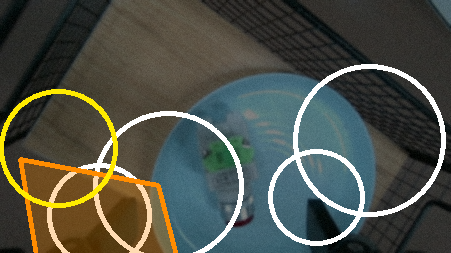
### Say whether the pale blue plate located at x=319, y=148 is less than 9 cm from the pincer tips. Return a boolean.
False

